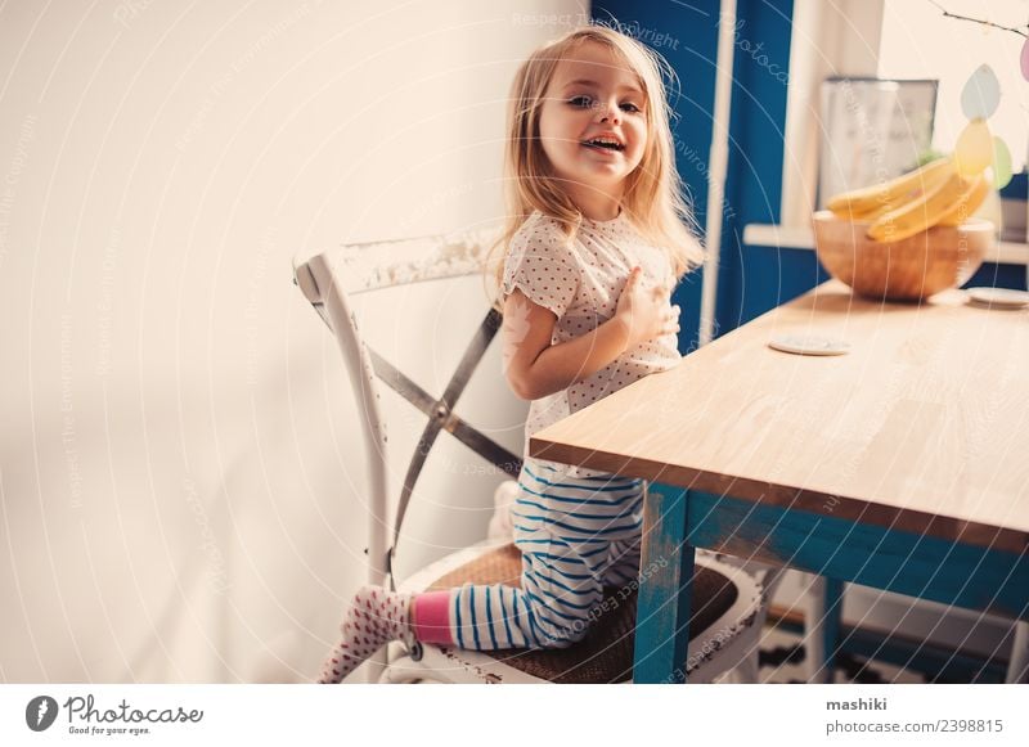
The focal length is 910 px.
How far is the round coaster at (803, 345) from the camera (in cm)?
73.5
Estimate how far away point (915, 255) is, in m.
0.890
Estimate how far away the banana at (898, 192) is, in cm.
89.8
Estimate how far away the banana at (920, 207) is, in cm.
86.8
